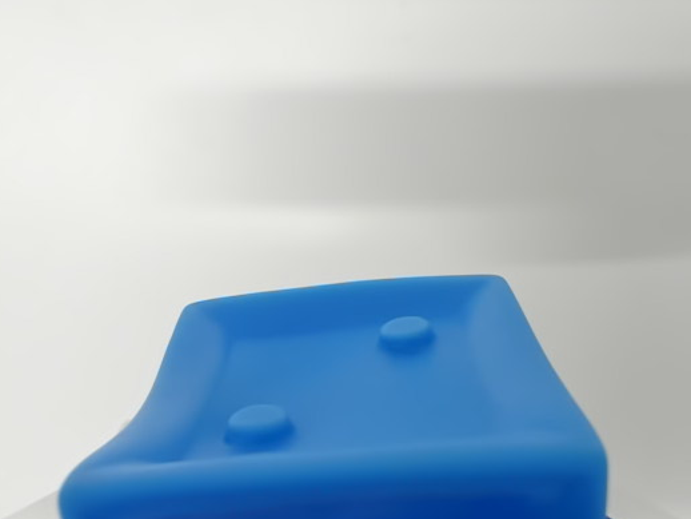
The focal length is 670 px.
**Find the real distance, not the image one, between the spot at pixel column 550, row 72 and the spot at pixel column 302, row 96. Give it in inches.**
about 3.6 in

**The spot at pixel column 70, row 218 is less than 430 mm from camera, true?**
yes

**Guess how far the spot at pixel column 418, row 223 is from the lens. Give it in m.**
about 0.266 m

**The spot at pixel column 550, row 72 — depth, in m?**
about 0.248 m

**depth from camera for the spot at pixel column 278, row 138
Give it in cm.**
about 25.9 cm

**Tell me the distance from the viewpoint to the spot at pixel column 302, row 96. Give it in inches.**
about 10.0 in

